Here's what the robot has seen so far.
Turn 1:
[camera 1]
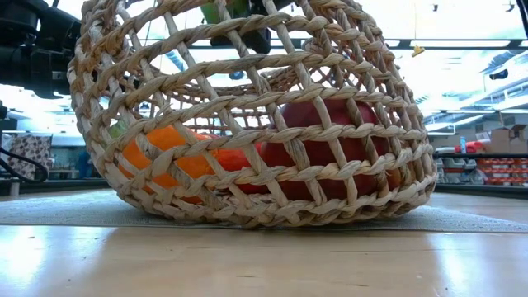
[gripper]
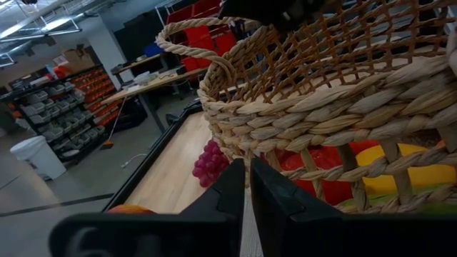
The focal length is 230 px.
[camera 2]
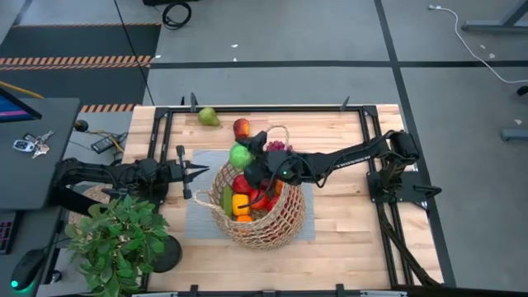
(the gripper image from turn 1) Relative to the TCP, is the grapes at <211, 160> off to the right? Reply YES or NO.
NO.
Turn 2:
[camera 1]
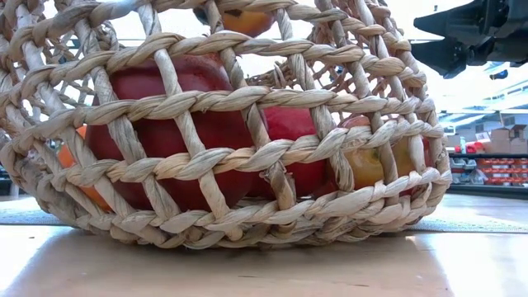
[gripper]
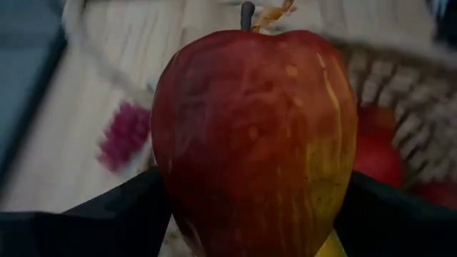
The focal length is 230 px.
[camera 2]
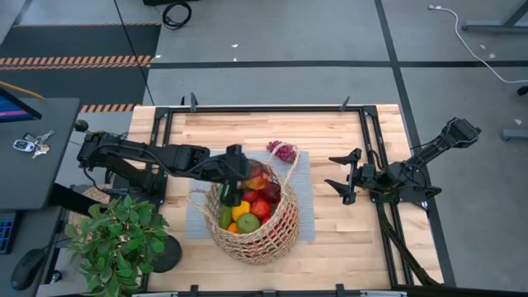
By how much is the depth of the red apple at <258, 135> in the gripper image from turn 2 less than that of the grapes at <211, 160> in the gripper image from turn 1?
34.7 centimetres.
